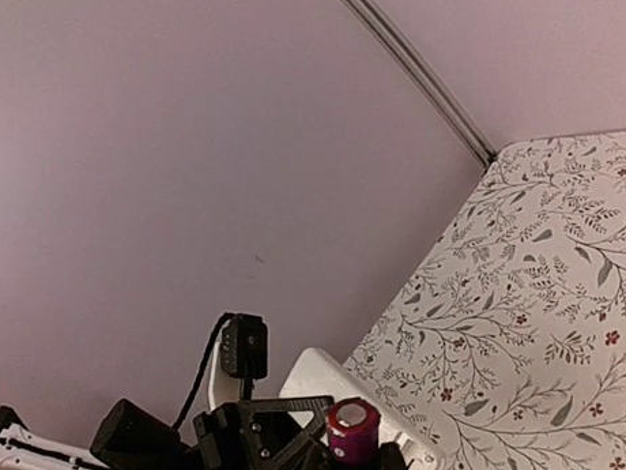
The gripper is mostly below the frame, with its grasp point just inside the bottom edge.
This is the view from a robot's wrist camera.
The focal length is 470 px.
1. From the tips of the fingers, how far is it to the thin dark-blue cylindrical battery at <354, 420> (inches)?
0.8 inches
